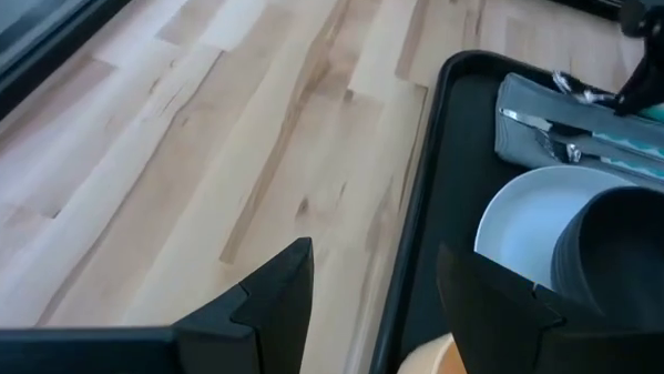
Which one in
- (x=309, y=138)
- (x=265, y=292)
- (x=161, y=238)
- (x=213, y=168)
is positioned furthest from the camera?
(x=309, y=138)

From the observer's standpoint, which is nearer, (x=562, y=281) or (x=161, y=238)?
(x=562, y=281)

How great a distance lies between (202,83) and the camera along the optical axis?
37.5 cm

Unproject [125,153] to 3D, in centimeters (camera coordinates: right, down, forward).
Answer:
(-18.4, -3.0, 32.5)

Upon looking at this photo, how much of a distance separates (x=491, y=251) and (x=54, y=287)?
1.133 ft

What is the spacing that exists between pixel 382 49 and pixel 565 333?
0.433 meters

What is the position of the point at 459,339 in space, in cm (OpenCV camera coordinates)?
(3.2, 3.8, 8.8)

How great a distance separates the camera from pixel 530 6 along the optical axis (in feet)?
1.781

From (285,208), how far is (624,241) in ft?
0.965

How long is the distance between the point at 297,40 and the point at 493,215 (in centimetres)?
29.4

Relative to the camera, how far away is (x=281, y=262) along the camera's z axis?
0.284ft

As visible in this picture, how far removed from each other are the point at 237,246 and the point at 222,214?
32 mm

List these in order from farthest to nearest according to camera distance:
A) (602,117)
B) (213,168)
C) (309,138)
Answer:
(602,117)
(309,138)
(213,168)

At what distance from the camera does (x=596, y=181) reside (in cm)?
35.1

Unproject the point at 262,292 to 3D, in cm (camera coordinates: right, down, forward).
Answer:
(-1.4, 2.1, 7.1)

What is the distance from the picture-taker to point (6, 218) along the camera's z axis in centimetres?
28.4

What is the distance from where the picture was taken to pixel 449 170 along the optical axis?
361 millimetres

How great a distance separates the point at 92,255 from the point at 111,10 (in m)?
0.286

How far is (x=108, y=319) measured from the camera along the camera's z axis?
25.8 cm

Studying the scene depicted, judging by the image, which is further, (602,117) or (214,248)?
(602,117)

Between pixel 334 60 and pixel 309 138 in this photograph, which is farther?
pixel 334 60

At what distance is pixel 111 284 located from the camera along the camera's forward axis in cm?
27.0

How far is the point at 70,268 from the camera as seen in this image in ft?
0.892
